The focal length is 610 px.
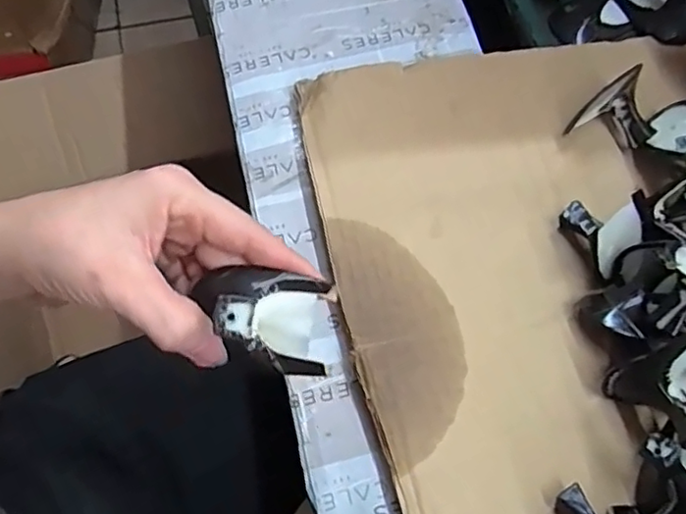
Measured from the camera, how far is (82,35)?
140.5 cm

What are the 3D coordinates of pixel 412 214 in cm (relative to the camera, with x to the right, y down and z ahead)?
(4.6, -2.8, 40.0)

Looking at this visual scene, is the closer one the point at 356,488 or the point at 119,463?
the point at 356,488

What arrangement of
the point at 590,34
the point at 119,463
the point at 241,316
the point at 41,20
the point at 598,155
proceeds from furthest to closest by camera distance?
1. the point at 41,20
2. the point at 590,34
3. the point at 598,155
4. the point at 119,463
5. the point at 241,316

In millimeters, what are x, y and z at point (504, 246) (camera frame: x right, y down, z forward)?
(107, -7, 400)

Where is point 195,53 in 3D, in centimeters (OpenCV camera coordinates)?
(-23.4, -32.4, 96.5)

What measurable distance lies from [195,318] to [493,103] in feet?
0.933

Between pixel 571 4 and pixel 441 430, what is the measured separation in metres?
0.361

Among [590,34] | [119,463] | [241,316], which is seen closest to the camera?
[241,316]

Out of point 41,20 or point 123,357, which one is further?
point 41,20

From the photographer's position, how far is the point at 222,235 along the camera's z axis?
277 mm

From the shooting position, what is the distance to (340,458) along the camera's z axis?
35.5 cm

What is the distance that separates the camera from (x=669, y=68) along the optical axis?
18.69 inches

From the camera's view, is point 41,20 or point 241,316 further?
point 41,20

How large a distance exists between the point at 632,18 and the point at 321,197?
31.3cm

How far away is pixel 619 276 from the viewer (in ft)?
1.297

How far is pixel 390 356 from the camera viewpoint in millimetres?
361

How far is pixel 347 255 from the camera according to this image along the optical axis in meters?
0.383

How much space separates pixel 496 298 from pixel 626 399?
0.314ft

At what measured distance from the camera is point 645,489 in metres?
0.343

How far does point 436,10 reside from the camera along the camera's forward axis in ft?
1.558

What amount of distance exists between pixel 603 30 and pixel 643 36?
3.3cm
